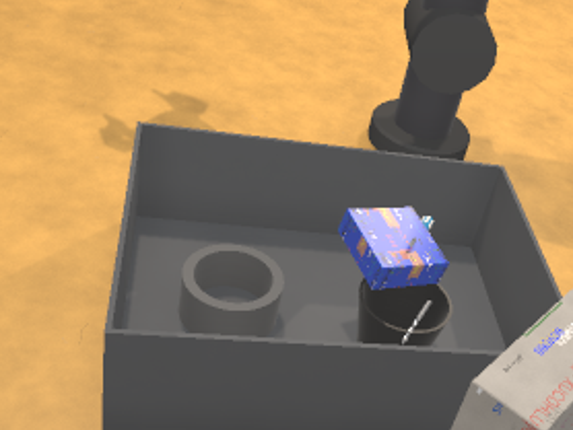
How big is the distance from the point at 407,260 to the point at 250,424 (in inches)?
8.11

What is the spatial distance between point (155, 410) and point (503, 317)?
0.386 m

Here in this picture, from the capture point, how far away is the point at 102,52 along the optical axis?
4.004 feet

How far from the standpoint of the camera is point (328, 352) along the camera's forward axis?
0.656 metres

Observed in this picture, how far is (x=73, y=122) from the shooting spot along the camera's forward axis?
1.066 metres

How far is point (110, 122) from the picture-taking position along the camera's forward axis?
42.50 inches

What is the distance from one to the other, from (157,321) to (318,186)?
0.236 metres

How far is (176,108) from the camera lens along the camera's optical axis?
113.4 centimetres

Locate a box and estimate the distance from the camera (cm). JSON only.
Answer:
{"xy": [392, 247], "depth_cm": 76.9}

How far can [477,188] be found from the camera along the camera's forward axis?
0.931 metres

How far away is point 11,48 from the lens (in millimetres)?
1186

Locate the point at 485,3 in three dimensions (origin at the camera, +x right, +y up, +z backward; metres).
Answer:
(0.245, 0.262, -1.012)

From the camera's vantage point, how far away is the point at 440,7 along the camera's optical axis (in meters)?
1.007

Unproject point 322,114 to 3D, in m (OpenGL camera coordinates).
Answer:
(0.052, 0.143, -1.188)
